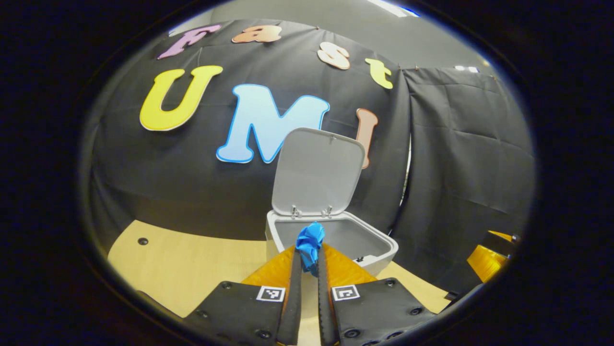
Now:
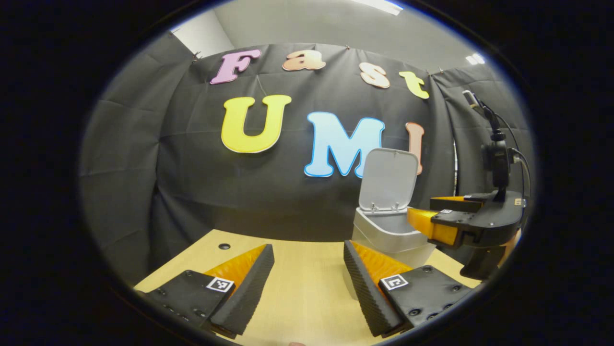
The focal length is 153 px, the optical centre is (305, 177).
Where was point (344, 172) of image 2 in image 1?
[267, 158]
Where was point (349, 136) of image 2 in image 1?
[280, 115]
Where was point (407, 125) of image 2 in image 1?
[359, 111]
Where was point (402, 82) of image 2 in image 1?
[365, 68]
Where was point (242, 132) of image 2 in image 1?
[159, 107]
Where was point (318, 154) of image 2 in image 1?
[236, 134]
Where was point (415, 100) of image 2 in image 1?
[375, 87]
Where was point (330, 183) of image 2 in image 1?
[249, 172]
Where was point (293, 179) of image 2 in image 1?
[204, 163]
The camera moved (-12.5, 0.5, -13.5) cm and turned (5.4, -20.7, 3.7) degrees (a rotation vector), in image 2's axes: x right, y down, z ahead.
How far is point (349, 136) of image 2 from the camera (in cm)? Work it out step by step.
In image 1: (280, 115)
Lens distortion: too large to triangulate
Depth ≈ 72.0 cm
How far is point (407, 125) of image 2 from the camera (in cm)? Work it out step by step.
In image 1: (359, 111)
Lens distortion: too large to triangulate
Depth ≈ 73.8 cm
